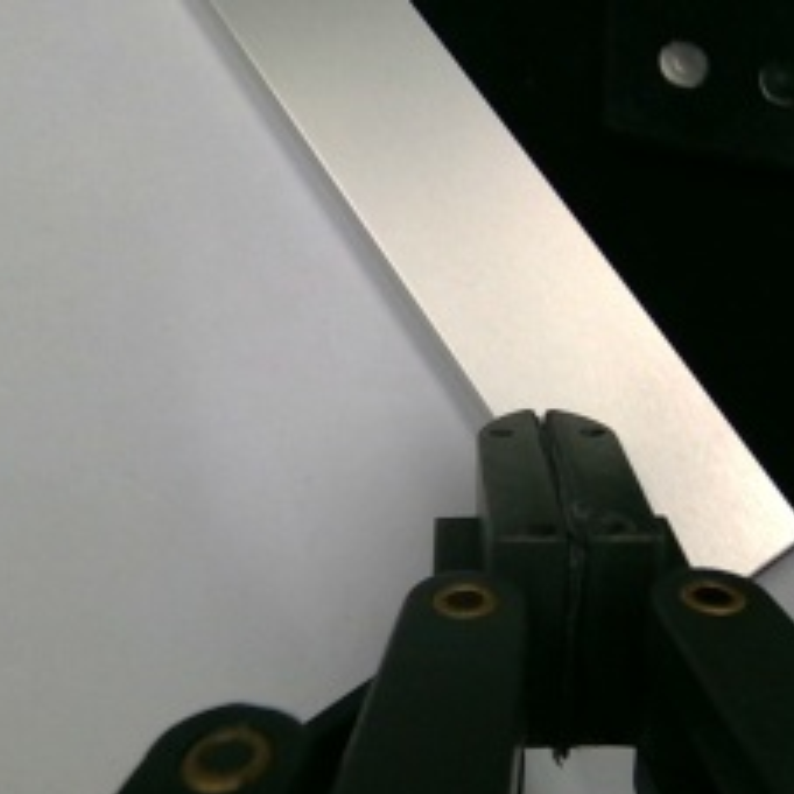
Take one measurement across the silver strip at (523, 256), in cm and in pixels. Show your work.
True size ~ 3.0 cm
Endpoints: (433, 324), (573, 219)
Size in the image = sqrt((573 - 433)**2 + (324 - 219)**2) = 175 px
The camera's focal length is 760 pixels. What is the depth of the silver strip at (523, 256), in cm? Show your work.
Depth = focal length * true size / size in the image = 760 * 3.0 / 175 = 13.0 cm
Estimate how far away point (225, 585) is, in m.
0.113
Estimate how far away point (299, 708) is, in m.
0.109
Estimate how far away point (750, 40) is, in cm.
13.5
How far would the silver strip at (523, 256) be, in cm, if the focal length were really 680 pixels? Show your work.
Depth = focal length * true size / size in the image = 680 * 3.0 / 175 = 11.7 cm
